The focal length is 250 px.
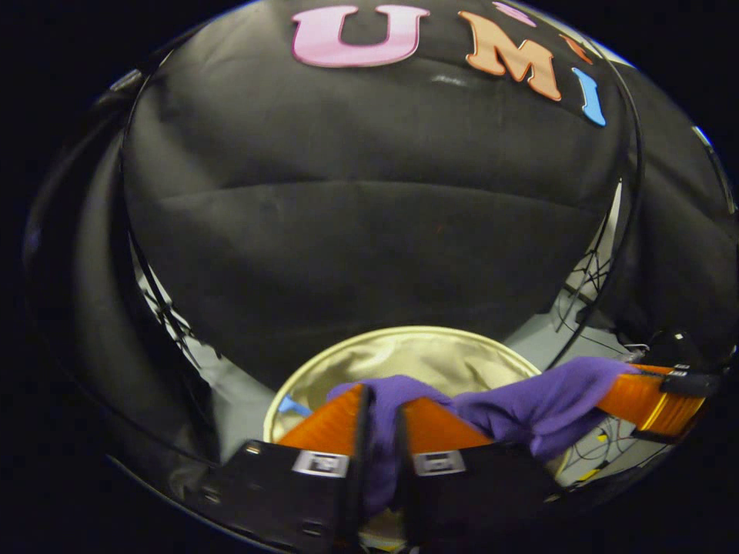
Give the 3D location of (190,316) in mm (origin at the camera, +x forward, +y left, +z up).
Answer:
(445, 408, -99)

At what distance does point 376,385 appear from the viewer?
0.14 m

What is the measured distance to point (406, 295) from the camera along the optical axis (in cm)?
54.9

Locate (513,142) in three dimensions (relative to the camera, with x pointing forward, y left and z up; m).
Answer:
(0.387, -0.303, 0.332)

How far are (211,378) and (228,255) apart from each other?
600 mm

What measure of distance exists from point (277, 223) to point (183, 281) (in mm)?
244

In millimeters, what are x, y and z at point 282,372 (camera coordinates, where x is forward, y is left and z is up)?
(591, 239, -290)

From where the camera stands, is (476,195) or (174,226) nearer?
(174,226)

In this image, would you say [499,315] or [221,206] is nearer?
[221,206]

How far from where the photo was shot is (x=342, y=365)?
30.1 centimetres

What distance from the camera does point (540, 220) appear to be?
19.79 inches

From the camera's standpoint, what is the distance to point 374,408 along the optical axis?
0.12 metres

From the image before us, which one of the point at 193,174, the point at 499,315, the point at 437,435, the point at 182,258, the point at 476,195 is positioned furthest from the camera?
the point at 499,315

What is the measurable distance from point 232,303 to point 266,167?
30.7 cm

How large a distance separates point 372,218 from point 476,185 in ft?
0.76

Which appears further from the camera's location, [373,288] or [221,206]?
[373,288]

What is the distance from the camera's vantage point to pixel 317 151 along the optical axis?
360 mm

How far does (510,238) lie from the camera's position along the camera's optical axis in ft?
1.71

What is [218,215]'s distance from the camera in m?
0.36

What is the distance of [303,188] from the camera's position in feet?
1.27

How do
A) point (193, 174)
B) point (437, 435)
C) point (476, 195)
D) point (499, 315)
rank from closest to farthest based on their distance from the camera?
point (437, 435), point (193, 174), point (476, 195), point (499, 315)

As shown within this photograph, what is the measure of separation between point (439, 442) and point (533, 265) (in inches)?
26.80

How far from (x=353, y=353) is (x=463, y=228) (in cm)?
36.7
